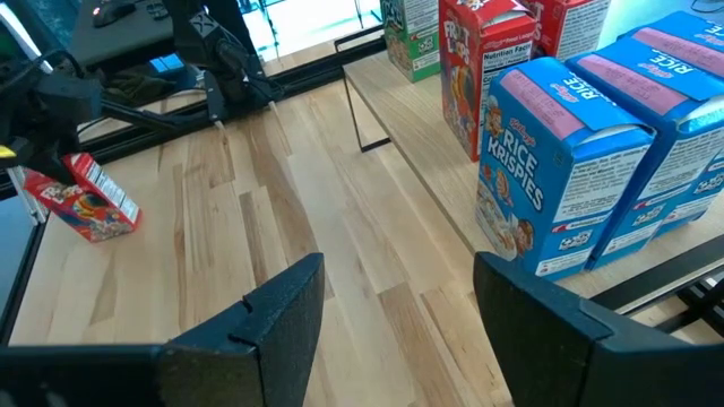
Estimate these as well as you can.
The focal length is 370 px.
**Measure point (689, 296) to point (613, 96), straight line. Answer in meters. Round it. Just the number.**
0.30

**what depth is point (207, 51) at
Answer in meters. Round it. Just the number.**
0.60

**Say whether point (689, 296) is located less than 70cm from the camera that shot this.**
Yes

